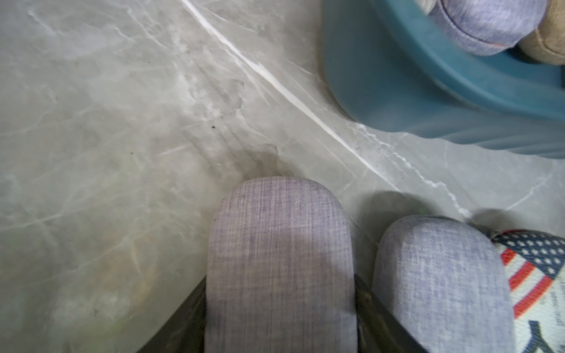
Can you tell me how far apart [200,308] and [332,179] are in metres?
0.087

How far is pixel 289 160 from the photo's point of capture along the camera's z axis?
0.116 m

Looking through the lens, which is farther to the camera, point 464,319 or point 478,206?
point 478,206

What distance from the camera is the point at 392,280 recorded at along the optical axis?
89 millimetres

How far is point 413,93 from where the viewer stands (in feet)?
0.212

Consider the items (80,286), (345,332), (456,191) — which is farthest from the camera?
(456,191)

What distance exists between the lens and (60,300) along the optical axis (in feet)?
0.306

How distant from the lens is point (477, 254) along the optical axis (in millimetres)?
91

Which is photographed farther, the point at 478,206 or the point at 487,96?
the point at 478,206

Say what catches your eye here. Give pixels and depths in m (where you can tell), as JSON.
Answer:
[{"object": "newspaper-print case", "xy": [535, 275]}, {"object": "bluish-lavender case", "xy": [440, 281], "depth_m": 0.086}]

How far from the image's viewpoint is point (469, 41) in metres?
0.112

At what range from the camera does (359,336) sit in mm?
81

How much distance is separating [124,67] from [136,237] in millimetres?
86

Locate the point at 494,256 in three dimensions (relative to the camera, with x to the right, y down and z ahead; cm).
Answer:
(10.0, 3.6, 9.3)

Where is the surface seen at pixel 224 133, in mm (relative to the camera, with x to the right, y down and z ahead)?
(-32, -22, 113)

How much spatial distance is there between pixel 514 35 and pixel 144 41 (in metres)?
0.206

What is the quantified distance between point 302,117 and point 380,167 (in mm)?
57

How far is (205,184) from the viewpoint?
0.108 meters
